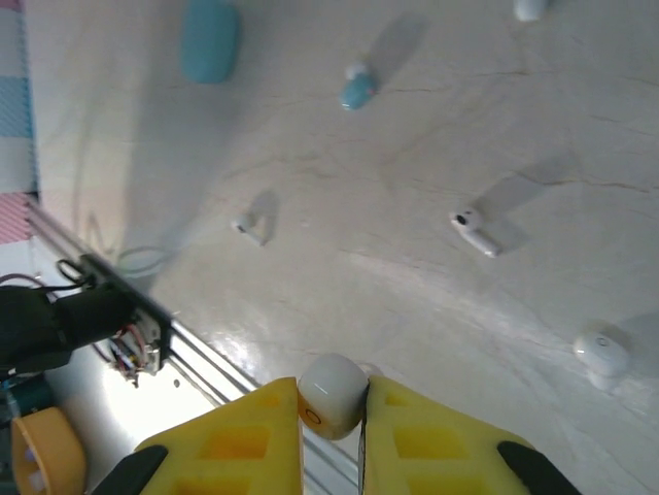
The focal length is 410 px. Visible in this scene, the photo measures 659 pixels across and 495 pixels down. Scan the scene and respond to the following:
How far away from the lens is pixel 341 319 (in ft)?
0.943

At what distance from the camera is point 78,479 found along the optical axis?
695 millimetres

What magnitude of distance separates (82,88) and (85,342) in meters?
0.289

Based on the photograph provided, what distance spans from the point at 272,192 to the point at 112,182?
0.843ft

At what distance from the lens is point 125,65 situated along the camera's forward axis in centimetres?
39.6

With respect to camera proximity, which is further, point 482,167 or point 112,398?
point 112,398

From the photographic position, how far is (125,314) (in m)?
0.472

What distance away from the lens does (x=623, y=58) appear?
0.541 feet

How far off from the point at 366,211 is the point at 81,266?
44.9 centimetres

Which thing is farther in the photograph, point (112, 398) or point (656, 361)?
point (112, 398)

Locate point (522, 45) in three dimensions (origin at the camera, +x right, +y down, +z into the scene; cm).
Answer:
(9.2, -9.4, 18.6)

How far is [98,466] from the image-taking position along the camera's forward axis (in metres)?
0.691

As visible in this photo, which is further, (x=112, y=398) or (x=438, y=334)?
(x=112, y=398)

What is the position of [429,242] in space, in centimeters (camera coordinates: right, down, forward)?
(6.1, -0.4, 23.4)

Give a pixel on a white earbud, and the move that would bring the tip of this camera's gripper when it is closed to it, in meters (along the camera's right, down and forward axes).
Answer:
(333, 397), offset (0.000, -0.006, -0.014)

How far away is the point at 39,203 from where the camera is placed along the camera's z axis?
0.624 metres

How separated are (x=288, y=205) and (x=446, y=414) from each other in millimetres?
237

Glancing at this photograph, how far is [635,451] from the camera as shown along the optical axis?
19.0 centimetres
